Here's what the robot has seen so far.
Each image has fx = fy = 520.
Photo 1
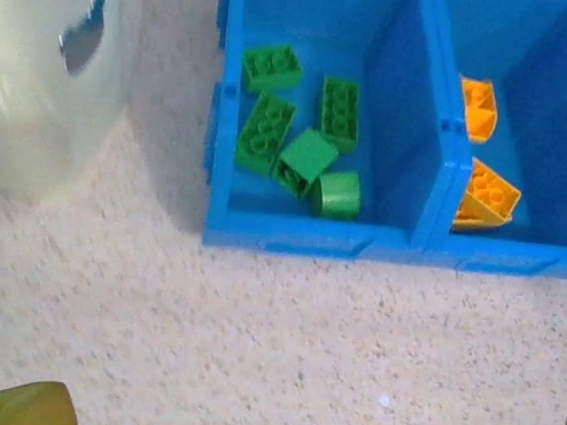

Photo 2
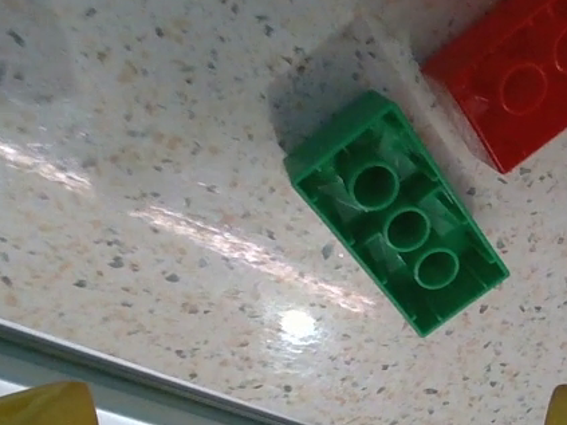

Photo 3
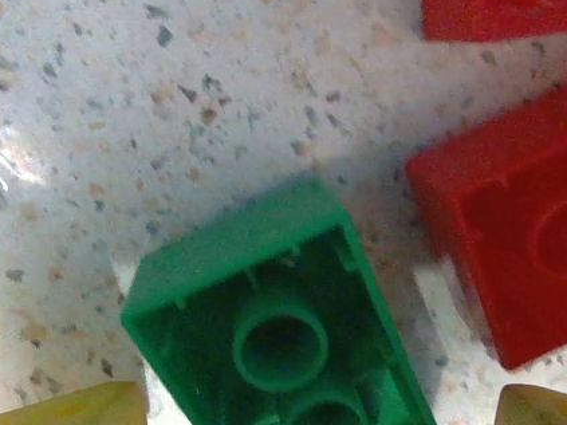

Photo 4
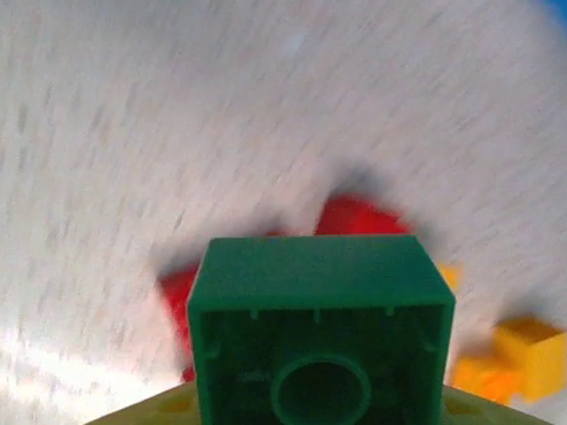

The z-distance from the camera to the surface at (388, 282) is 68 mm.
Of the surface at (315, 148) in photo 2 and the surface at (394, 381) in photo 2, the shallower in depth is the surface at (315, 148) in photo 2.
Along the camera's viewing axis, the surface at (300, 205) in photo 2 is 153 mm out.
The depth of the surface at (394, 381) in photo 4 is 77 mm.
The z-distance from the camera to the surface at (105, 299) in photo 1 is 355 mm.
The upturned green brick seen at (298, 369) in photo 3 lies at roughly 74 mm from the camera.
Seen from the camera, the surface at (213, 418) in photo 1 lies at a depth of 337 mm.
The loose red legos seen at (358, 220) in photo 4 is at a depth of 233 mm.
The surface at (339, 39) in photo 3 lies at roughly 80 mm from the camera.
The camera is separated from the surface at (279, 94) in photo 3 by 81 mm.
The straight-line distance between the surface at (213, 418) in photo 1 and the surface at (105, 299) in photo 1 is 107 mm.
